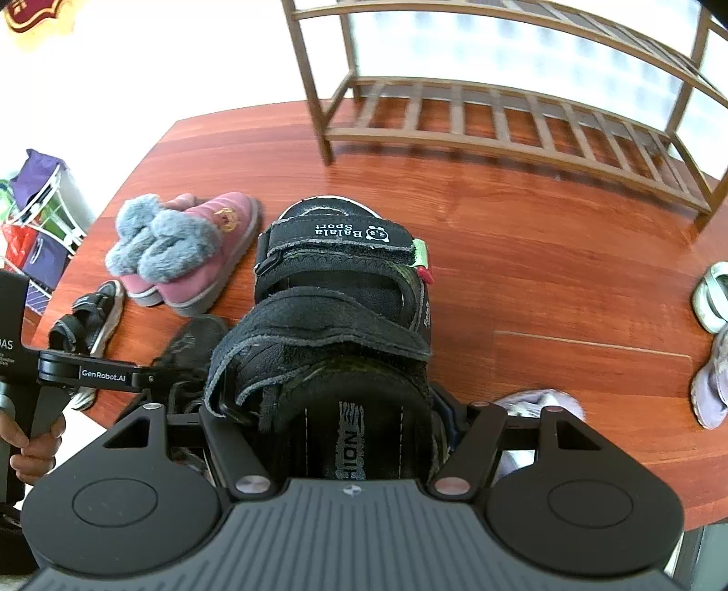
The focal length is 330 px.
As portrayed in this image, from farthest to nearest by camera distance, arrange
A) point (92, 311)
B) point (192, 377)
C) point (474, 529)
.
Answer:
point (92, 311) → point (192, 377) → point (474, 529)

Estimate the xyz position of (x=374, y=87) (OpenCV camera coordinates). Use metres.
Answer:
(0.035, -0.390, 0.523)

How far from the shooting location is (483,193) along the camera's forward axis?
425 mm

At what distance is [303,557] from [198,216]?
1.278 ft

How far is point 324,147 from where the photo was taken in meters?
0.463

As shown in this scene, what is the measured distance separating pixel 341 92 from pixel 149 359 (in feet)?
1.633

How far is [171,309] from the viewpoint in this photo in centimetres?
39.8

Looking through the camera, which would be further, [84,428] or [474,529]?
[84,428]

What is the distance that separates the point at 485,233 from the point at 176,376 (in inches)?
14.82

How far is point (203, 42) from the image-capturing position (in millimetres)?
512

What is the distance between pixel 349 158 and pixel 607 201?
0.415 metres

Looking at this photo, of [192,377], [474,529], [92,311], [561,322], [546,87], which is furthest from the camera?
[546,87]

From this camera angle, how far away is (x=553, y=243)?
0.372 meters

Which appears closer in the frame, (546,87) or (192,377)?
(192,377)

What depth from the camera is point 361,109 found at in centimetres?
57.2

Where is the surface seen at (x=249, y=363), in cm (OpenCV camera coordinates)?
(-2.8, 1.6, 8.8)

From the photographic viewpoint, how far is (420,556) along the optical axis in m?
0.039

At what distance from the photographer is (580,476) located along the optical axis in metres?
0.051

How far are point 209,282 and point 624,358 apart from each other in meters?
0.489

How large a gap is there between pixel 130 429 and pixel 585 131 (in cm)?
75.7

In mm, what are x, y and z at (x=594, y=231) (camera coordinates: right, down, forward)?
(330, -99, 373)

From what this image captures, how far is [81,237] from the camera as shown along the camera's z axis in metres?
1.129

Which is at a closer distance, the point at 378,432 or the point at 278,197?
the point at 378,432
